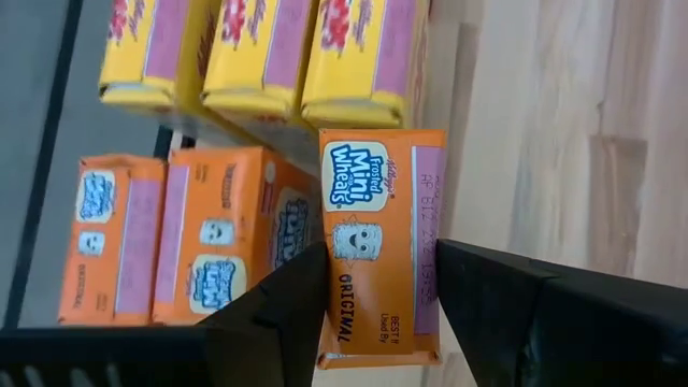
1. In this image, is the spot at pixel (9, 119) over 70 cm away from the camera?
Yes.
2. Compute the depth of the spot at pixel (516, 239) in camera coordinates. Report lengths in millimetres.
267 mm.
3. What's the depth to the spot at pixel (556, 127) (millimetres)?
272 mm.
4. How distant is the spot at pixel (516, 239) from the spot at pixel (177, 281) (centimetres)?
23.8 cm.
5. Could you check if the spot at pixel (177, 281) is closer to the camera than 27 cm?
Yes.
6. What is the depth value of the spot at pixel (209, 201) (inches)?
5.2 in.
